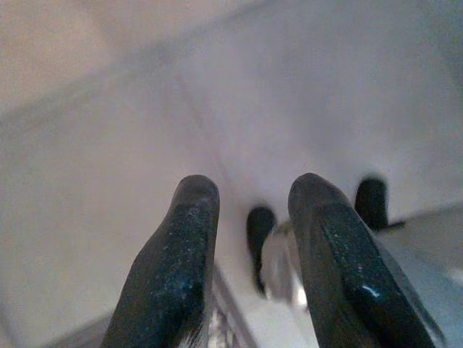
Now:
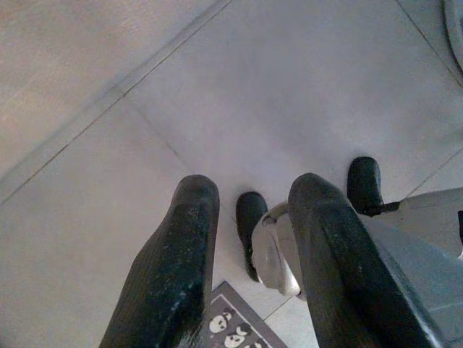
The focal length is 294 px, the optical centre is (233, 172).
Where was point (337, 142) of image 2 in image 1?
[355, 156]
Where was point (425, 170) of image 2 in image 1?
[433, 205]
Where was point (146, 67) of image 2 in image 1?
[195, 37]
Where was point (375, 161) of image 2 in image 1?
[386, 183]
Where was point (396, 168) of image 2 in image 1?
[405, 196]
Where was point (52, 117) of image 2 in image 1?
[99, 52]
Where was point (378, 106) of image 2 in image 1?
[402, 132]
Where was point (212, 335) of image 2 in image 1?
hidden
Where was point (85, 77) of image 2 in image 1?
[143, 23]
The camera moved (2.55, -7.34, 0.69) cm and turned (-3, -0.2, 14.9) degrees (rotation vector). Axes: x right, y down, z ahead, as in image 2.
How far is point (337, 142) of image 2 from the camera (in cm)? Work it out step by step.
Match in image 1: (355, 156)
Lens distortion: small
Without the rotation = (355, 156) rotated by (3, 0.2, -14.9) degrees = (347, 109)
Parallax in y = 109 - 142 = -33 px
Pixels from centre = 109 - 172 = -63 px
Depth = (focal length * move down - pixels from centre * move ahead) / parallax = (294 * (-7.34) - (-63) * 0.69) / (-33) = (-2157.96 - (-43.47)) / (-33) = -2114.49 / (-33) = 64.1 cm
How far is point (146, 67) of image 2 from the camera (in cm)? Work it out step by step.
Match in image 1: (195, 37)
Lens distortion: small
Without the rotation = (195, 37) rotated by (3, 0.2, -14.9) degrees = (159, 33)
Parallax in y = 33 - 67 = -34 px
Pixels from centre = 33 - 172 = -139 px
Depth = (focal length * move down - pixels from centre * move ahead) / parallax = (294 * (-7.34) - (-139) * 0.69) / (-34) = (-2157.96 - (-95.91)) / (-34) = -2062.05 / (-34) = 60.6 cm
